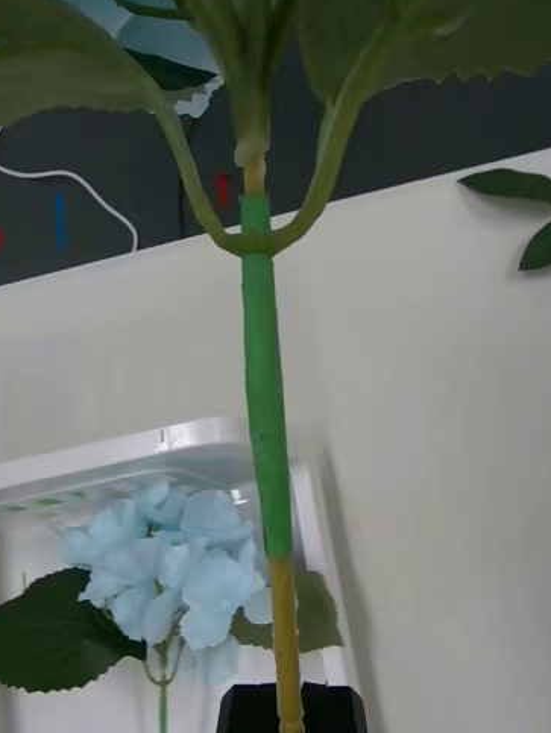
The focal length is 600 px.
In this image, is point x=102, y=360 over 30 inches away from the camera? True or false?

false

camera distance: point x=488, y=724 less than point x=381, y=324? True or false?

true

How far away from the viewer does point x=26, y=449 sit? Report lengths in inches. Leave out the unit.

18.5

I want to know how far point x=448, y=339 is from the camera. Report lengths in inches. Leave out the unit.

16.6

How much distance lies between point x=488, y=724 and point x=102, y=360, point to point? Report lengths in inches. Leave out the unit.

14.8

